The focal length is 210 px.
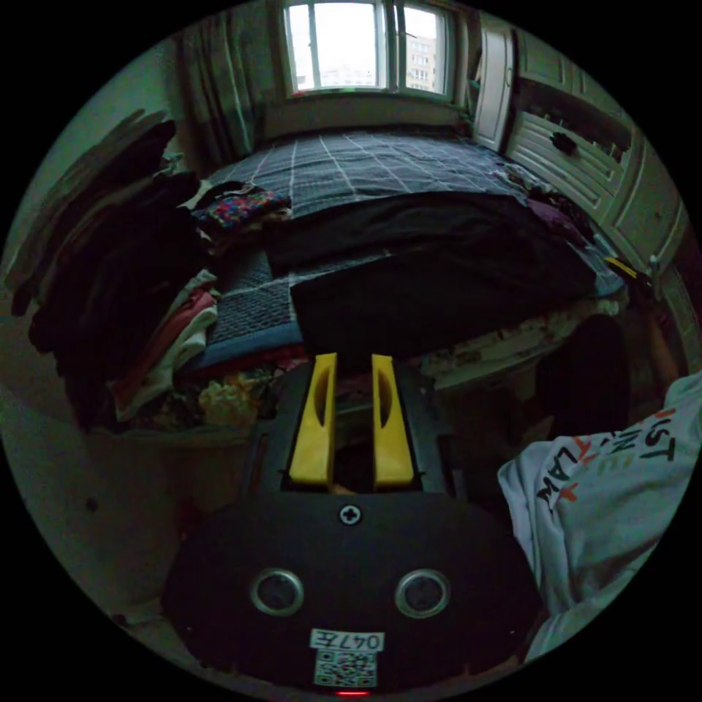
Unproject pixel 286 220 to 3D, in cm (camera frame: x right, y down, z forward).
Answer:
(-18.3, -37.6, 47.4)

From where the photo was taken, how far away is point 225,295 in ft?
1.285

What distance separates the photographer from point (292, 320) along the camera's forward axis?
1.163 ft

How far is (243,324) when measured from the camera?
35.7 cm

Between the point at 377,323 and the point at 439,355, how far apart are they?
12.8cm

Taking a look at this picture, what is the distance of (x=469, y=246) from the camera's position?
1.479 ft

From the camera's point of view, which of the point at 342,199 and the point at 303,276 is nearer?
the point at 303,276

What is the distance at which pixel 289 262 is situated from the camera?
418 mm

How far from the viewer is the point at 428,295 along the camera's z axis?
0.378m

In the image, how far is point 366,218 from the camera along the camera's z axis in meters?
0.489

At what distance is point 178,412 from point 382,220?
26.22 inches

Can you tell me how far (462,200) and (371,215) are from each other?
1.352 ft

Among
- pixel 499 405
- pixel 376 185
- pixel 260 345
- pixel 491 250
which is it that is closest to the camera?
pixel 260 345

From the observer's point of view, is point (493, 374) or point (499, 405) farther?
point (499, 405)

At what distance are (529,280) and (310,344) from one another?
58.2 cm

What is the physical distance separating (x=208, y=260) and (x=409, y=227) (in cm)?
50.9

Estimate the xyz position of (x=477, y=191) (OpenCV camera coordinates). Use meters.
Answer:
(0.552, -0.739, 0.637)

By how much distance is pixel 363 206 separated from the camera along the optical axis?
20.29 inches

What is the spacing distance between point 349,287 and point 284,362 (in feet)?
0.596

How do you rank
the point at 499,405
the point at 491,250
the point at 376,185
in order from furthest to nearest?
the point at 499,405 → the point at 376,185 → the point at 491,250

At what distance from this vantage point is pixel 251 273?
41.7 centimetres

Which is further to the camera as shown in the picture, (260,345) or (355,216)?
(355,216)

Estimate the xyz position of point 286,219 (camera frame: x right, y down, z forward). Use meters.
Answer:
(-0.184, -0.381, 0.474)
